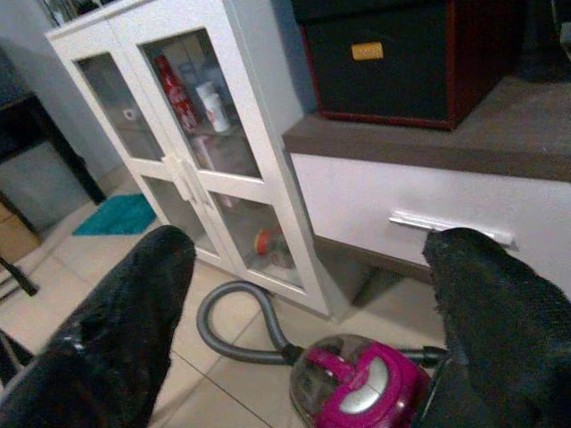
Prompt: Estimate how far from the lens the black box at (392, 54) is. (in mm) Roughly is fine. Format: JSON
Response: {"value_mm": 468}

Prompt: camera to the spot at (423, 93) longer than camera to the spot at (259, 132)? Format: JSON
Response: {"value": false}

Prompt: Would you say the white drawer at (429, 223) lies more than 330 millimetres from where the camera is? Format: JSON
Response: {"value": true}

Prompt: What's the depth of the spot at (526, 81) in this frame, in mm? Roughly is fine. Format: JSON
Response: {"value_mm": 522}

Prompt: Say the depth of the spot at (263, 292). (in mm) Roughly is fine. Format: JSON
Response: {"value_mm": 1054}

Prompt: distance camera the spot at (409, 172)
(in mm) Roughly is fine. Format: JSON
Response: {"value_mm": 507}

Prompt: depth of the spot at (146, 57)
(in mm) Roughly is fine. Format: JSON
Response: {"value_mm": 730}

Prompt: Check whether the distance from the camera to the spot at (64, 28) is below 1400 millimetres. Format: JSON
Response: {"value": true}

